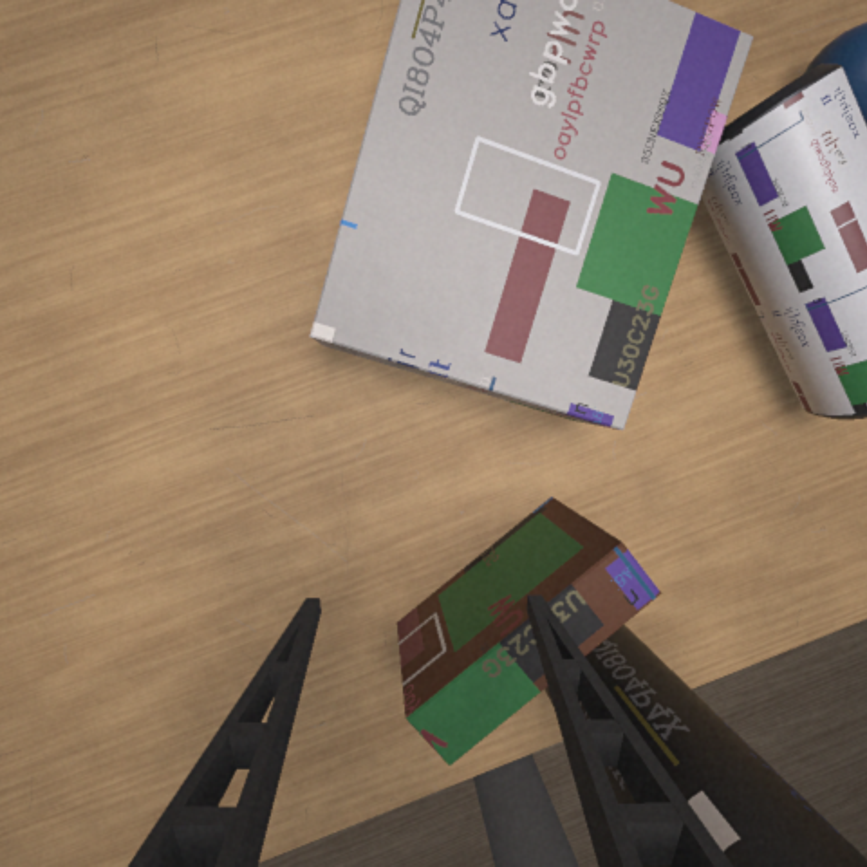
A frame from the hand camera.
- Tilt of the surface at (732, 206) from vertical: 4°
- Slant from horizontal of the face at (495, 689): 0°
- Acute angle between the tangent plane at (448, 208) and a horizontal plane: 0°
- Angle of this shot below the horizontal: 80°
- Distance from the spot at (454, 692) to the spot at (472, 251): 6.1 inches
